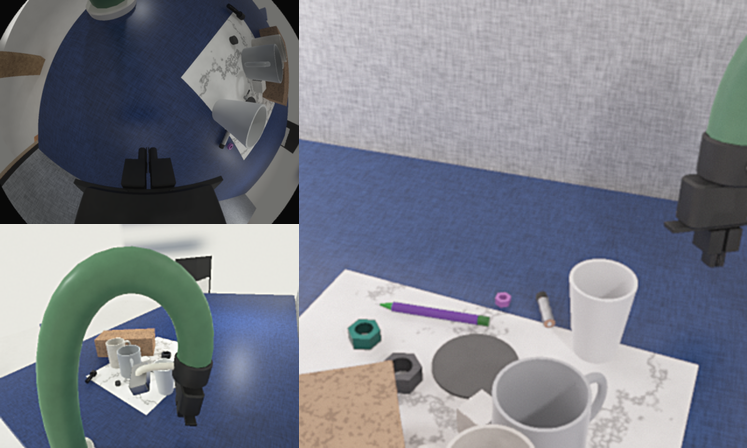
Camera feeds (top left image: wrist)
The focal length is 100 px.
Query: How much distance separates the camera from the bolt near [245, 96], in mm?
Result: approximately 170 millimeters
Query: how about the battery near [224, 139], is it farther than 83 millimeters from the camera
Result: yes
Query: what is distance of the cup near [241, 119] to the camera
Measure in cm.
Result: approximately 9.9 centimeters
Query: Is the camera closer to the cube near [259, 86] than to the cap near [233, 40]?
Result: no
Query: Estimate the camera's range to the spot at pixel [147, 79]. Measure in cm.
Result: approximately 15.0 centimeters
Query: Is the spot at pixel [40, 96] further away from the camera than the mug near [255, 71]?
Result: yes
